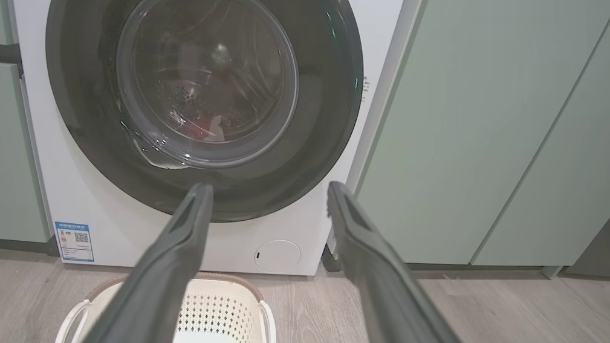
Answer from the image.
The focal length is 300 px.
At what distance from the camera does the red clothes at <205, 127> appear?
56 centimetres

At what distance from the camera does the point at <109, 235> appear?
62 centimetres

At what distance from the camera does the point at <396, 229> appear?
77 centimetres

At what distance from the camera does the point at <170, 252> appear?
8 centimetres

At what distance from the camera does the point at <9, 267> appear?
64 centimetres

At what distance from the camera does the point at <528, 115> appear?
67 centimetres

